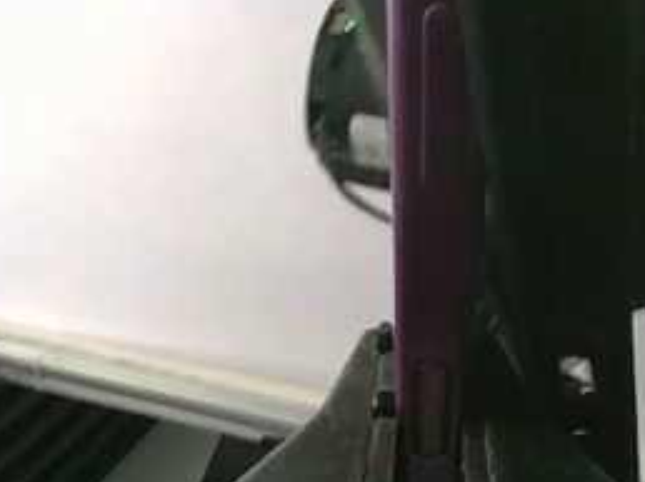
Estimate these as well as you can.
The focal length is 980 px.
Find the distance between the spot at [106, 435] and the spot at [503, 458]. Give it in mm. 3929
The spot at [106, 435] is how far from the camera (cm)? 386.7
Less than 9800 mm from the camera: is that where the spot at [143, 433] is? Yes
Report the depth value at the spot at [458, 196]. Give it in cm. 10.3
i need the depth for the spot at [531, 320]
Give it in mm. 113
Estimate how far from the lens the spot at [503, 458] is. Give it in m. 0.095
